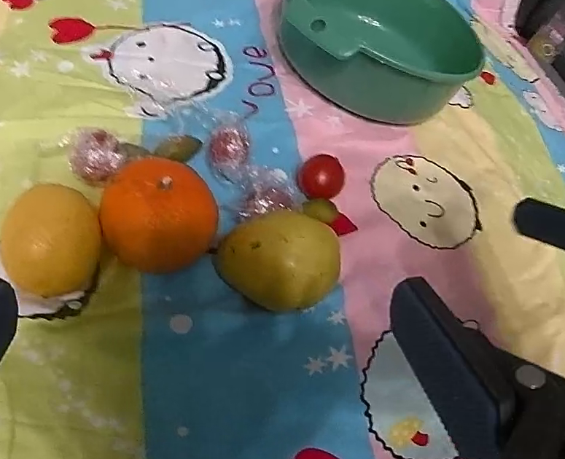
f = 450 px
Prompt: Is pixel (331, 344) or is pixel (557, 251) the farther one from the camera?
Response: pixel (557, 251)

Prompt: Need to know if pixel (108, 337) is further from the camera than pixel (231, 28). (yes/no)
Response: no

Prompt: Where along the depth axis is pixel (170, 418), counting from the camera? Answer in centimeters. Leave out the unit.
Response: 19.8

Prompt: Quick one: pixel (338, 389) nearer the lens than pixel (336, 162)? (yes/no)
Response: yes

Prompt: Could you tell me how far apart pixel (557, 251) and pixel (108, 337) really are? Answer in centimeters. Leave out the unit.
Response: 38.7

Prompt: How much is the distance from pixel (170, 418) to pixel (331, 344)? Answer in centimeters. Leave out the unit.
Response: 9.9

